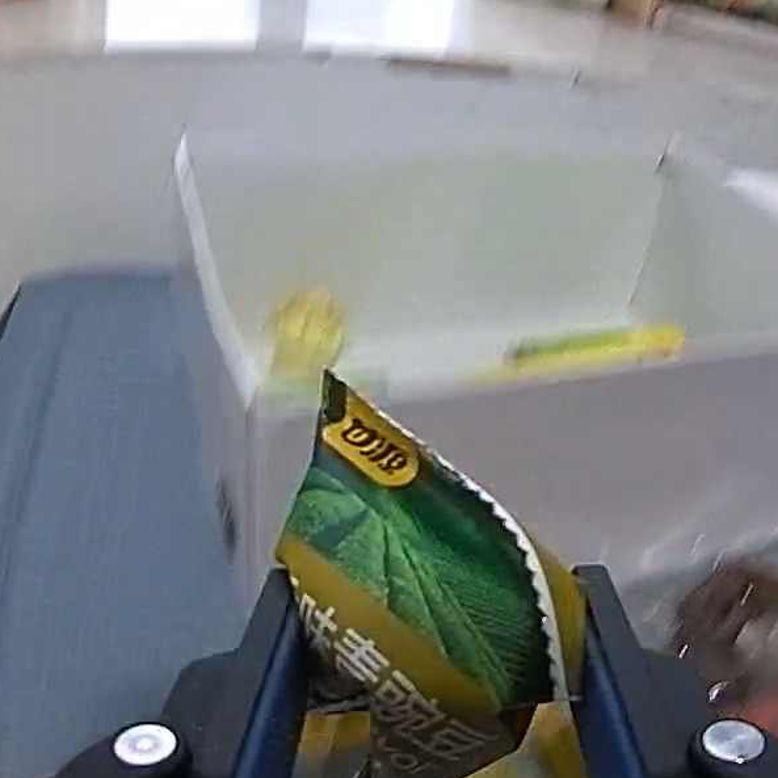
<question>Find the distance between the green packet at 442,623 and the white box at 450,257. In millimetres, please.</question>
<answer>I get 351 mm.</answer>
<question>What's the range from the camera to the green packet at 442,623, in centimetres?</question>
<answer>10.2 cm, roughly.</answer>
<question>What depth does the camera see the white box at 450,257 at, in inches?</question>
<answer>Maybe 17.3 in.</answer>
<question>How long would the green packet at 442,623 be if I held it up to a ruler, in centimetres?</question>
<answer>That's around 5.4 cm.</answer>
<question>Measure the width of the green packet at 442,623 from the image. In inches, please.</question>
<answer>About 1.3 in across.</answer>
